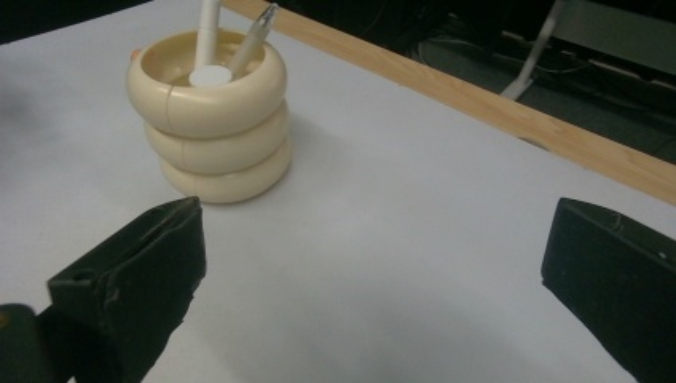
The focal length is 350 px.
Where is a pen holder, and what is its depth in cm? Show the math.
Position in the image: (217, 126)
Edge pixels: (146, 121), (288, 112)
Apparent size = √((288 - 146)² + (121 - 112)²) = 142 px
Physical size ≈ 9.0 cm
Distance from the camera = focal length · physical size / apparent size = 350 · 9.0 / 142 = 22.2 cm
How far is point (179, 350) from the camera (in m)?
0.197
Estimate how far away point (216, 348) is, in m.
0.199
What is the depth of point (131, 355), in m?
0.060
